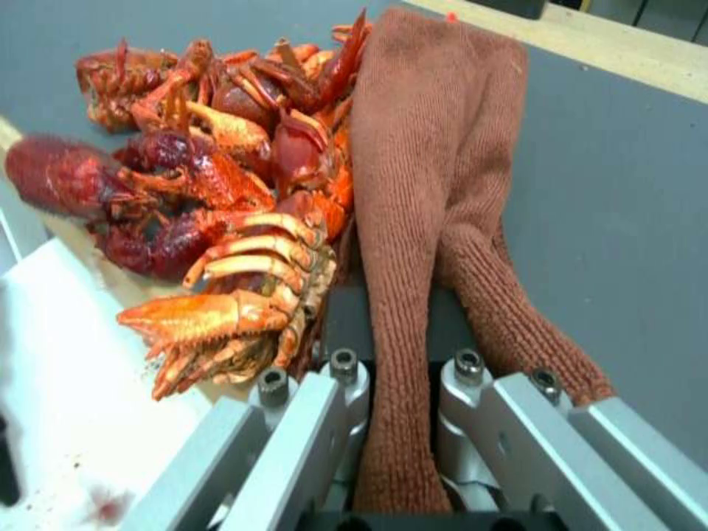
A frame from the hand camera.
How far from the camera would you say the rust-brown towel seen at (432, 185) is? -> 121 mm.
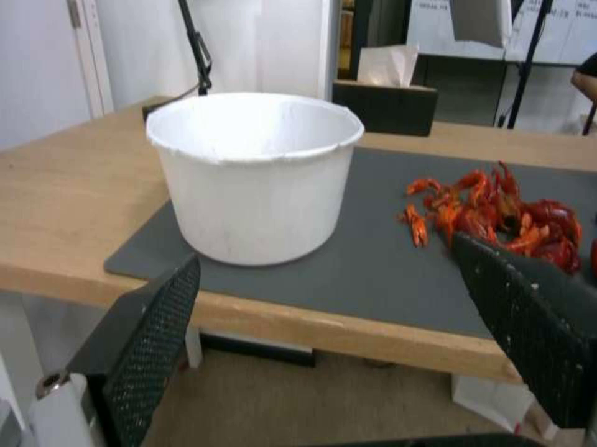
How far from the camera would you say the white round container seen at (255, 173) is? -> 265 mm.
